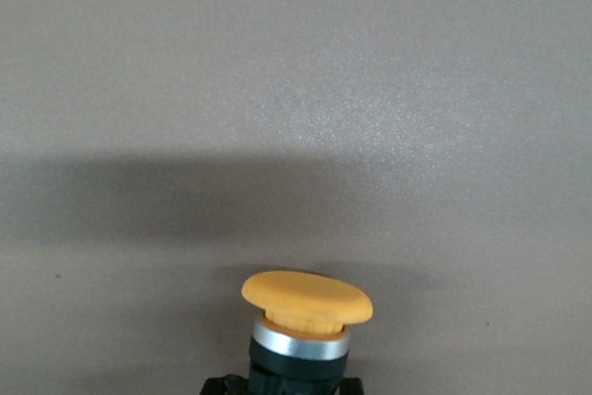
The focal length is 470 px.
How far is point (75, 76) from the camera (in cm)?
15.3
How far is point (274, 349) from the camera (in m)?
0.132
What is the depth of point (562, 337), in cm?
17.5
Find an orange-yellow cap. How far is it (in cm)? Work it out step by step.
Position in the image: (309, 303)
Endpoints: (242, 287), (367, 318)
Size in the image = √((367 − 242)² + (318 − 287)²) = 129 px
Physical size ≈ 3.8 cm
Distance = focal length × physical size / size in the image = 470 × 3.8 / 129 = 13.8 cm
